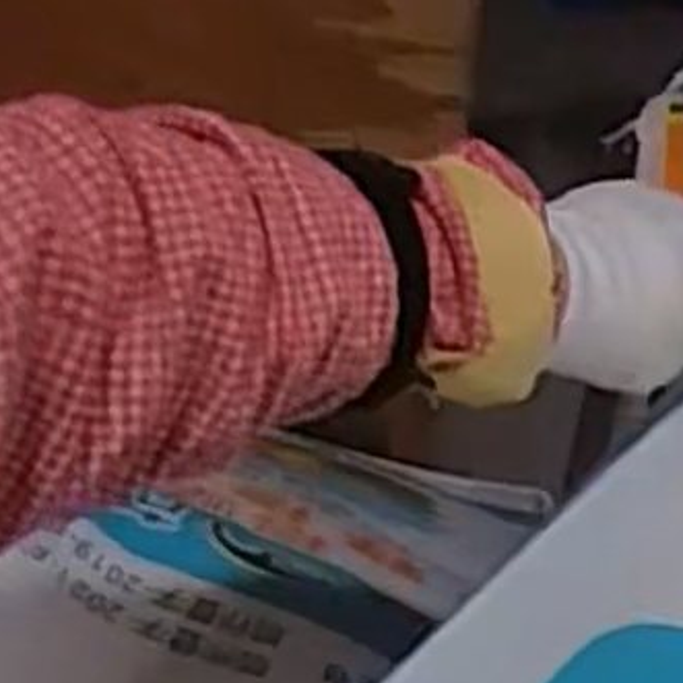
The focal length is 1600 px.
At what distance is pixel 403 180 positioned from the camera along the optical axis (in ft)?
1.523

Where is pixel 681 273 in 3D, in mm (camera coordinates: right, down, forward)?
(116, -23, 543)

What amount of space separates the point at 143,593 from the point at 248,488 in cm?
20.6

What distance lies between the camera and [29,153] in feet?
1.172

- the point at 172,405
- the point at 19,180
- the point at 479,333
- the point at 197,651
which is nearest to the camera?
the point at 19,180

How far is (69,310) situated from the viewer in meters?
0.351

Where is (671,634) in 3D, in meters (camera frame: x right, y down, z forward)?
(0.093, 0.083, 0.448)

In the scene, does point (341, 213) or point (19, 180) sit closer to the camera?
point (19, 180)

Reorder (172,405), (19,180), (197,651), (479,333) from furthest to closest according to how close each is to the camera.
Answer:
(197,651)
(479,333)
(172,405)
(19,180)

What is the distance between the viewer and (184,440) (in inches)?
15.64

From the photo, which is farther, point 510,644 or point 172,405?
point 510,644

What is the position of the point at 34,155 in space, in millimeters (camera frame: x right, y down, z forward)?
(-68, -41, 358)

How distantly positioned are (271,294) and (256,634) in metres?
0.258

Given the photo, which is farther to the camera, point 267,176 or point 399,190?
point 399,190

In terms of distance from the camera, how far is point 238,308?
0.393m

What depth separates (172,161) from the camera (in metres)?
0.384

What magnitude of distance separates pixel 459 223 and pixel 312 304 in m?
0.068

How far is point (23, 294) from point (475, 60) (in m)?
0.936

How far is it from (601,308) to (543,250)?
5.4 centimetres

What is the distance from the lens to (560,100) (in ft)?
4.057

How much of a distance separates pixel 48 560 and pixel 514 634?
0.708ft

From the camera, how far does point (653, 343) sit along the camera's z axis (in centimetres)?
55.2

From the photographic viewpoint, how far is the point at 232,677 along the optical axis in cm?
60.5
